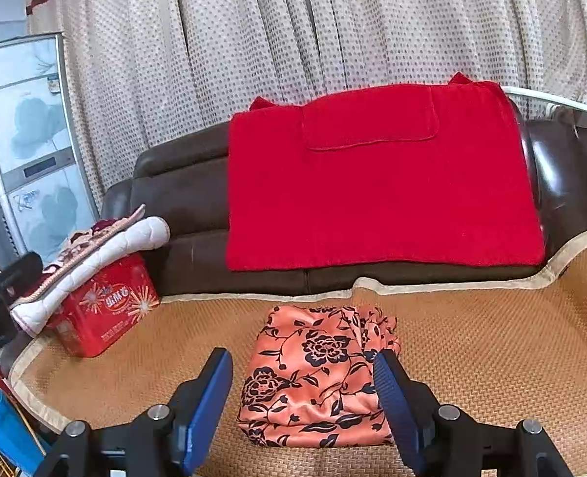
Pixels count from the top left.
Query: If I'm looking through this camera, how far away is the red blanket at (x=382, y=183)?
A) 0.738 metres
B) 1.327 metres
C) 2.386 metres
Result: A)
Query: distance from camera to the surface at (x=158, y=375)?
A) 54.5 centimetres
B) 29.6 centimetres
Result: A)
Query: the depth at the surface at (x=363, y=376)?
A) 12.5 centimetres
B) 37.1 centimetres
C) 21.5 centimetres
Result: B)
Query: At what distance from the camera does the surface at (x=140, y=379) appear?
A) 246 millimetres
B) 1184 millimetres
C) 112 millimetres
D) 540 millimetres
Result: D)
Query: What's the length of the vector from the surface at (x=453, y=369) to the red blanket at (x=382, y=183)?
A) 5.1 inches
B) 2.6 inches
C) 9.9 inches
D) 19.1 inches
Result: D)
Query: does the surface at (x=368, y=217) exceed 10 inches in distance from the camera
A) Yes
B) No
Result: A)
